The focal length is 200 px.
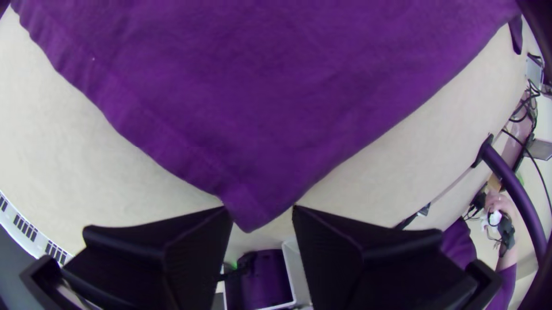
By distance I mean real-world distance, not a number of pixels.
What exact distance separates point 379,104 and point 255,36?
66mm

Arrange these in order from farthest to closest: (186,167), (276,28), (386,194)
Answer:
1. (386,194)
2. (186,167)
3. (276,28)

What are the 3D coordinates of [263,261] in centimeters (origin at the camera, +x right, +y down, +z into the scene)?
(0.1, 9.0, 15.7)

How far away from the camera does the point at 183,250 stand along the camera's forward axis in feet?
0.159

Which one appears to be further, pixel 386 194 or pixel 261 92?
pixel 386 194

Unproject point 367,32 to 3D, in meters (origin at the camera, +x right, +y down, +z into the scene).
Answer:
(0.045, -0.054, 0.064)

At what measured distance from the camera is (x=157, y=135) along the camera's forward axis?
7.5cm

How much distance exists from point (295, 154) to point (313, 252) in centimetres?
4.6

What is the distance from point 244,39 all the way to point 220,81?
19 mm

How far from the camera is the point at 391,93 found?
8.0cm

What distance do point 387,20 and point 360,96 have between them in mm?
42

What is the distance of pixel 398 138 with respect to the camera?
4.10 inches

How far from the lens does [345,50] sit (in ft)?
0.222

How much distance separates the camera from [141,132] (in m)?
0.073

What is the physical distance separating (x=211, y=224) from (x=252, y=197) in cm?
3.2

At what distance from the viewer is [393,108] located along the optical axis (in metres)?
0.085

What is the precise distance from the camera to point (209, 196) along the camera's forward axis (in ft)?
0.359

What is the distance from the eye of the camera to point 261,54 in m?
0.066

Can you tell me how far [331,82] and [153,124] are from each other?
0.250ft

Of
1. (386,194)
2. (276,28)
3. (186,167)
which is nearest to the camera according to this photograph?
(276,28)

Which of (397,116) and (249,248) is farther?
(249,248)

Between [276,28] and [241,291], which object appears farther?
[241,291]

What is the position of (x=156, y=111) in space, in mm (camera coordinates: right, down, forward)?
(-43, -19, 71)
